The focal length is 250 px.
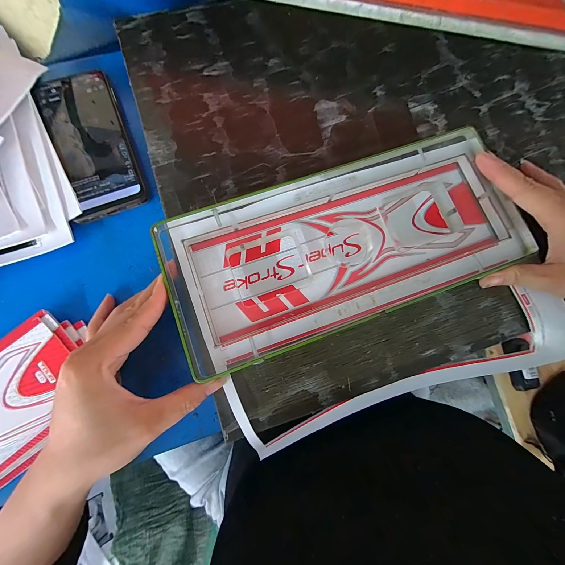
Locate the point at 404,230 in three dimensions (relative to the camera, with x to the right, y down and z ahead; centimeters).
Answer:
(11.7, -5.0, 24.3)

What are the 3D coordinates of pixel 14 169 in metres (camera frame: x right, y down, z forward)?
(-0.252, -0.106, 0.239)

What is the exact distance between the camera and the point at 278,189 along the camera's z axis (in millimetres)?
229

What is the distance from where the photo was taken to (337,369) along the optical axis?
219mm

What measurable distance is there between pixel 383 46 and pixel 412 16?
5.3cm

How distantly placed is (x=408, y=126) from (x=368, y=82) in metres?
0.067

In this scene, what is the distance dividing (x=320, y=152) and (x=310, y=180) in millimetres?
52

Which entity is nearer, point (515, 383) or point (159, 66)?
point (159, 66)

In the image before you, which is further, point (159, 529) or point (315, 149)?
point (159, 529)

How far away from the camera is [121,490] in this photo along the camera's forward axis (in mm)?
487

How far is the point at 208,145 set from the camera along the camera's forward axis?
0.254 metres

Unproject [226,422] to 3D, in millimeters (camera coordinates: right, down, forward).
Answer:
(-46, 114, 208)

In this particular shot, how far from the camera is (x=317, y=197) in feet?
0.763

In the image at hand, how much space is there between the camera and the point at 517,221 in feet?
0.748

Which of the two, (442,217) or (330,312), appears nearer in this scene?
(330,312)

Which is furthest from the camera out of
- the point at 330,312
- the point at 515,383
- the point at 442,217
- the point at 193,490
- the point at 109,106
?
the point at 515,383

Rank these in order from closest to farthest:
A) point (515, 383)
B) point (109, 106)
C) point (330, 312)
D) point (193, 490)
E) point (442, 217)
point (330, 312), point (442, 217), point (109, 106), point (193, 490), point (515, 383)

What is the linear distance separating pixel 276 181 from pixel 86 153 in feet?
0.639

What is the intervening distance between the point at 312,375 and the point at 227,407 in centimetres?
7.4

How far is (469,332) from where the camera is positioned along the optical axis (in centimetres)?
23.0

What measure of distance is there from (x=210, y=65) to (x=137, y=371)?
0.320 metres

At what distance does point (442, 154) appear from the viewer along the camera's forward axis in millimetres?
244

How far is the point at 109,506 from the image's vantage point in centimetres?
47.2
